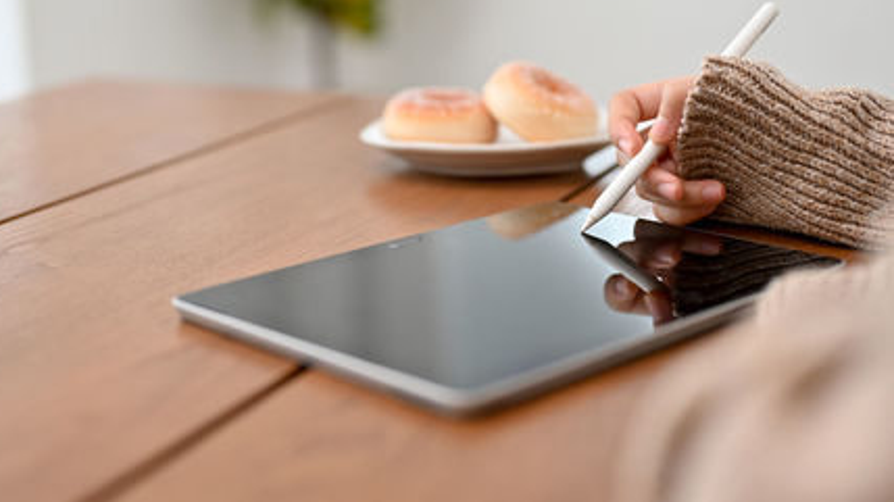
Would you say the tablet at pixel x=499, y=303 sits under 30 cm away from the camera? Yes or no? No
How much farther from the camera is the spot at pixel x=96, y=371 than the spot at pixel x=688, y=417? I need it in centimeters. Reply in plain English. Close to 14.6 cm.
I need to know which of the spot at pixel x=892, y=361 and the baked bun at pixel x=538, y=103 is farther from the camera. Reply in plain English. The baked bun at pixel x=538, y=103 is further away.
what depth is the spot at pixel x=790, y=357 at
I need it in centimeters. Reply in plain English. It's roughly 51.7 cm from the lens.
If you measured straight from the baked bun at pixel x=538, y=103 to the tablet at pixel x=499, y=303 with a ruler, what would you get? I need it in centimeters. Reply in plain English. Roughly 28.6 cm.
